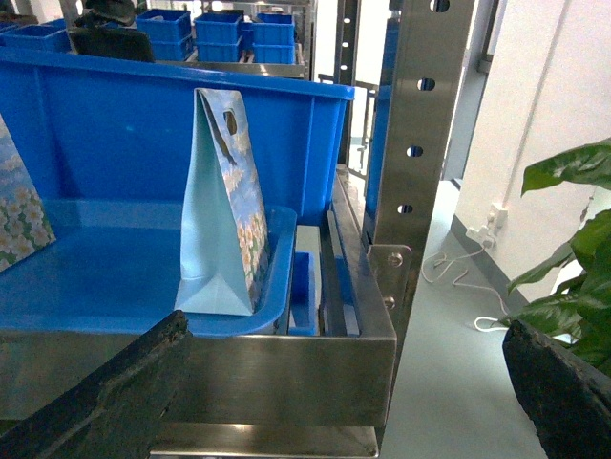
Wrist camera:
Comparing how far the gift bag at (223, 210) and the spot at pixel (397, 216) are from the camera, the farther is the spot at pixel (397, 216).
Relative to the camera, the perforated steel post at (420, 134) sits at a depth of 29.2 cm.
The green plant at (573, 248) sits 87.7 cm from the camera.
The photo places the spot at pixel (194, 197) at a depth of 25.4 cm.
The estimated depth of the spot at pixel (32, 90) from the camera is 40.2 cm.
Taking depth into account, the green plant at (573, 248) and the gift bag at (223, 210) are 90.4 cm apart.
Looking through the camera, the spot at pixel (504, 197) is about 159.4 cm away.
From the spot at pixel (194, 197) to the perforated steel post at (420, 134) it is 17.3 cm.
